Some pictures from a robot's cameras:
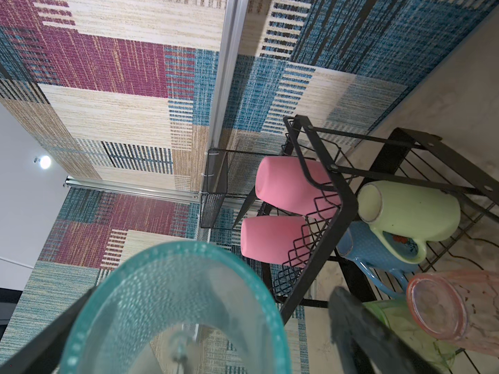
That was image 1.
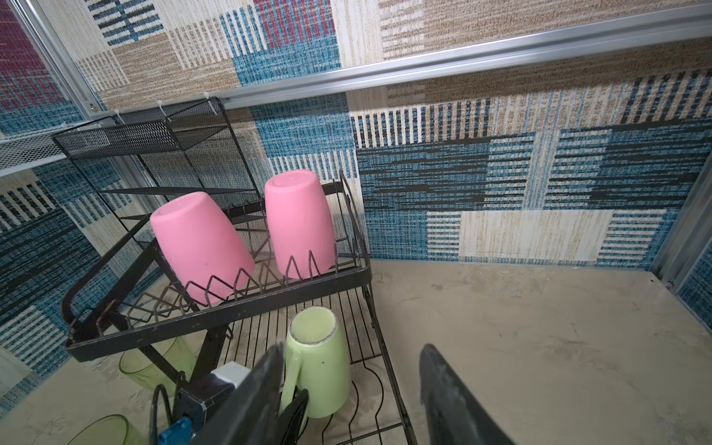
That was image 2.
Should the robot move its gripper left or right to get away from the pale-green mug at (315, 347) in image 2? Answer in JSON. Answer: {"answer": "right"}
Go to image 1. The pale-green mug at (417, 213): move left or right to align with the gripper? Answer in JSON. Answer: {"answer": "left"}
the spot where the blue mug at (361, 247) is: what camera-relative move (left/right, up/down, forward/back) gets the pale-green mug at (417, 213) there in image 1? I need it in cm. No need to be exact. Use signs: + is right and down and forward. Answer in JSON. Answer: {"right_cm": -4, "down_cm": 6, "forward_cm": 6}
